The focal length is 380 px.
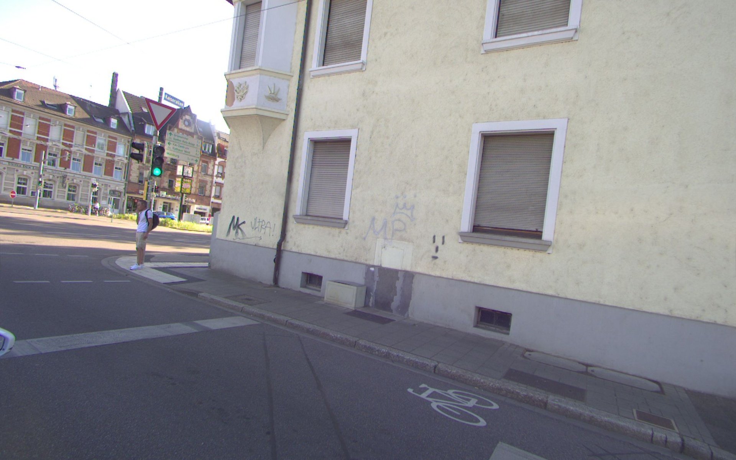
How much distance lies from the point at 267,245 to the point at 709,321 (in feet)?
27.4

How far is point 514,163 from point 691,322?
131 inches

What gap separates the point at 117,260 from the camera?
10758 millimetres

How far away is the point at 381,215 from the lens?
25.4 ft

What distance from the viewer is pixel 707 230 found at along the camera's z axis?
5.12m

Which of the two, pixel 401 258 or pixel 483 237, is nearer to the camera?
pixel 483 237

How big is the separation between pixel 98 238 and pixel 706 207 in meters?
19.5

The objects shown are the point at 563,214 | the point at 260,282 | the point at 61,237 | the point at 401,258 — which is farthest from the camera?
the point at 61,237

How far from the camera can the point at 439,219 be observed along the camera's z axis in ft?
23.3

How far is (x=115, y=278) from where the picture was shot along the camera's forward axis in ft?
26.9

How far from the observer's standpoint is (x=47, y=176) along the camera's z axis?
4676 cm

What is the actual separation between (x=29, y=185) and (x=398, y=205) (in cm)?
5650

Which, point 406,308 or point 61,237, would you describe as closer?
point 406,308

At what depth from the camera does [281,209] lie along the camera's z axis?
363 inches

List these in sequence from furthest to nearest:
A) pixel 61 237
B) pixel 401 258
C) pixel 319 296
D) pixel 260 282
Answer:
pixel 61 237 → pixel 260 282 → pixel 319 296 → pixel 401 258

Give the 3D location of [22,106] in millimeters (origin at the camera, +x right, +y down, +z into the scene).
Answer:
(-40207, -14917, 43781)

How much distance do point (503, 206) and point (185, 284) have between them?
680 centimetres

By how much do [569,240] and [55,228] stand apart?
21505 mm

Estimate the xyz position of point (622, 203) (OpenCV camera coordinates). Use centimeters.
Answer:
(375, -52, 561)

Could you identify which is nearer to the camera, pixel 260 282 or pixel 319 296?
pixel 319 296

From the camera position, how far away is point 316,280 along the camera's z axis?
8.72 m

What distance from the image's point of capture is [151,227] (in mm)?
9656

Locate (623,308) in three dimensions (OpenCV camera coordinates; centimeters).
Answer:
(372, 96, 555)
